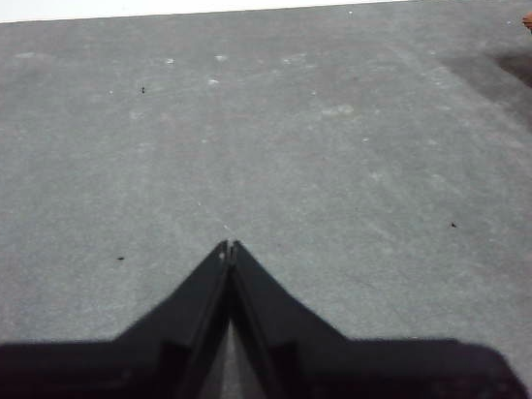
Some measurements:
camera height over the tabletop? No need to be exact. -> 8 inches.
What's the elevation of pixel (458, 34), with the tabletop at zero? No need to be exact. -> 0 inches.
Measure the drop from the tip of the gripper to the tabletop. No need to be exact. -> 4 inches.
